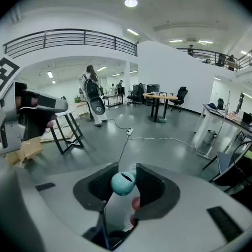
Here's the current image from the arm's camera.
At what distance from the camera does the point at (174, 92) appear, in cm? 316.7 cm.
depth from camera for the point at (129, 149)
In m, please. 1.265 m from the camera.
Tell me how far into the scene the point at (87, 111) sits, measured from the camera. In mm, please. Close to 3211 mm.
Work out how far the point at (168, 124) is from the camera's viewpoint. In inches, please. About 77.3 in.
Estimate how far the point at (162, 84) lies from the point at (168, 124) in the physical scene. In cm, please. About 265.4 cm apart.
